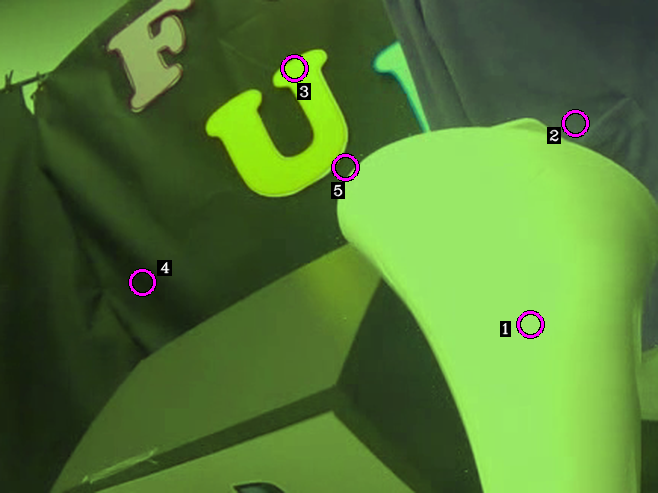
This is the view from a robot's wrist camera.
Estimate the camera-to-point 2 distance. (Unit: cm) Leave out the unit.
33.4
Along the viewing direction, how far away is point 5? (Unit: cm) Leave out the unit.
98.9
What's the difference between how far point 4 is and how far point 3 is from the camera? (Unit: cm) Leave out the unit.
15.5
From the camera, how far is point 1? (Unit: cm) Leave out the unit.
9.8
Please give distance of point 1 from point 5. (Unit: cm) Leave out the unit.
91.3
